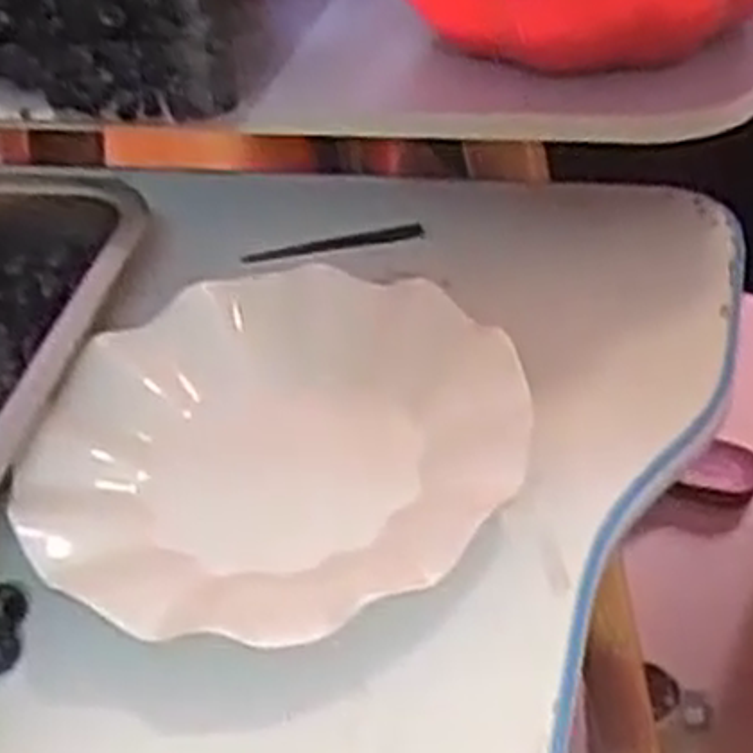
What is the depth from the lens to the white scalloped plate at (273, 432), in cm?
50.6
